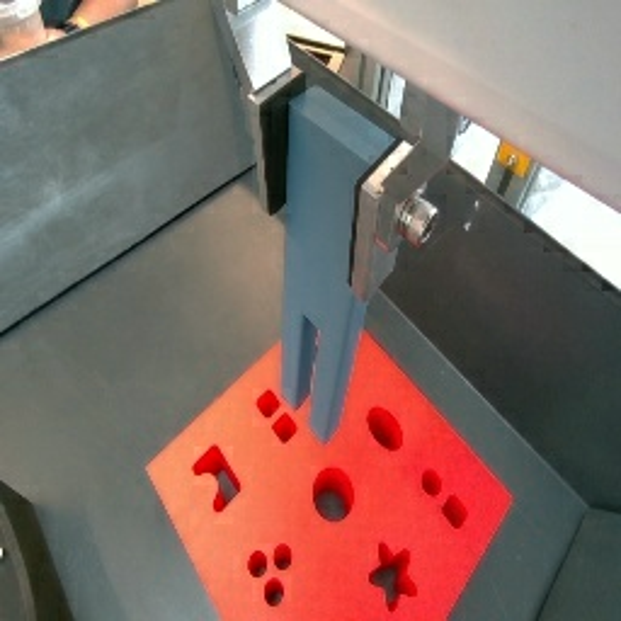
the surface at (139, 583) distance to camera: 13.1 inches
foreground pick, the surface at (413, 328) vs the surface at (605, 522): The surface at (605, 522)
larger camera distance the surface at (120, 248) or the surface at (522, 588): The surface at (120, 248)
